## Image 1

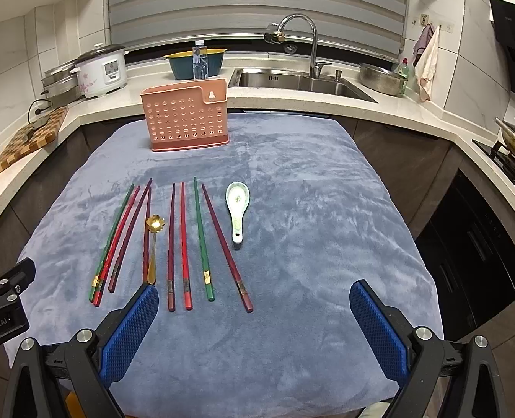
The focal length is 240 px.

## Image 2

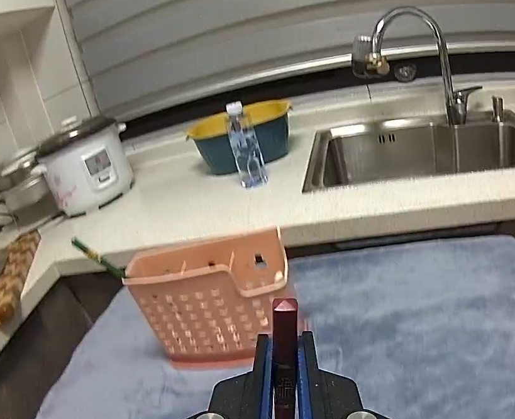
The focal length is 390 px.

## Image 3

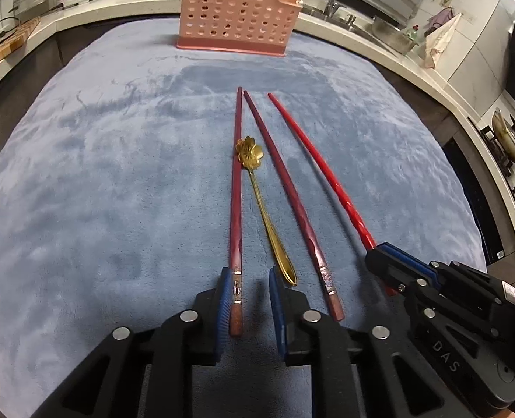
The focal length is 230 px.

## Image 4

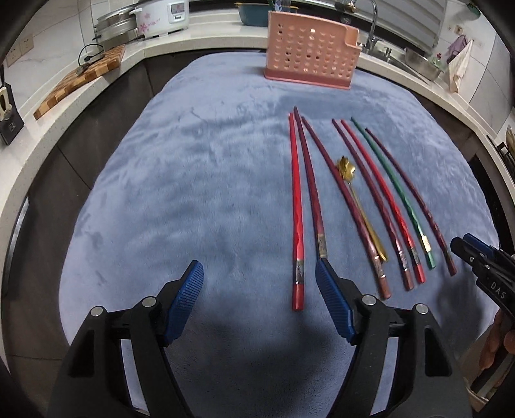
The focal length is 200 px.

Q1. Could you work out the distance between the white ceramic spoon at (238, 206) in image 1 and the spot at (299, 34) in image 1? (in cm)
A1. 116.4 cm

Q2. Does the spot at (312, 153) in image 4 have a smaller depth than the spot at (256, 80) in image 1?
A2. Yep

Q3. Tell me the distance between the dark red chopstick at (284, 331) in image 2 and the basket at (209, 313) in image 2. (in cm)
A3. 33.6 cm

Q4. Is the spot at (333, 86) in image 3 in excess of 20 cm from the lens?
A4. Yep

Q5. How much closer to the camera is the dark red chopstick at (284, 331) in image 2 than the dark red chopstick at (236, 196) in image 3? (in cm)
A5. 6.0 cm

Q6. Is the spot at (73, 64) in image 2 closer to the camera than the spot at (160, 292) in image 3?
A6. Nope

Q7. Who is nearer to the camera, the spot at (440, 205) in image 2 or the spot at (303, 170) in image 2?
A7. The spot at (440, 205) in image 2

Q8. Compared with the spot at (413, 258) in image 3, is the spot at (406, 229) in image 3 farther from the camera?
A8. Yep

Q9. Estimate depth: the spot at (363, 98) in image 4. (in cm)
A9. 31.6 cm

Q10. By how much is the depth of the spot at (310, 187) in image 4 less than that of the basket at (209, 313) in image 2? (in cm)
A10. 23.6 cm

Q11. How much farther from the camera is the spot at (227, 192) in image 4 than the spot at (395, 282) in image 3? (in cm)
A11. 5.9 cm

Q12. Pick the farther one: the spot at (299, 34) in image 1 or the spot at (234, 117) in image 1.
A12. The spot at (299, 34) in image 1

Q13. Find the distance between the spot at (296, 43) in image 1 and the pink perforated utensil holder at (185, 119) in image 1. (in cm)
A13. 101.1 cm

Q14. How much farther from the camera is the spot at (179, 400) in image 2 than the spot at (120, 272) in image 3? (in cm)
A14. 30.8 cm

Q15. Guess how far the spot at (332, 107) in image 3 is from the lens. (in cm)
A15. 26.1 cm

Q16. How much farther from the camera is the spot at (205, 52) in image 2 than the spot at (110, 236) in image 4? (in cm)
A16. 100.7 cm

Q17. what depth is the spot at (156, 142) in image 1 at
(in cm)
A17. 50.3 cm

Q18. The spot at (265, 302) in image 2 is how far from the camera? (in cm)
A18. 41.5 cm

